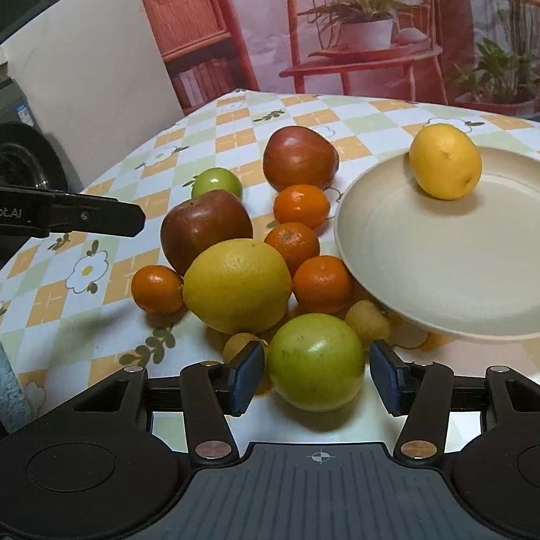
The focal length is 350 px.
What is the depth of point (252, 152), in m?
0.398
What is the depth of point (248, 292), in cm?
17.9
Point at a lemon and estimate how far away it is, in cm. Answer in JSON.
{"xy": [445, 161], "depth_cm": 22.9}
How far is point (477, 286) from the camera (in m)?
0.199
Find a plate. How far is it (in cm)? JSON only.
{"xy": [515, 260], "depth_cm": 20.5}
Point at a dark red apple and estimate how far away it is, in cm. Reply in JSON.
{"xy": [212, 218], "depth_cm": 21.9}
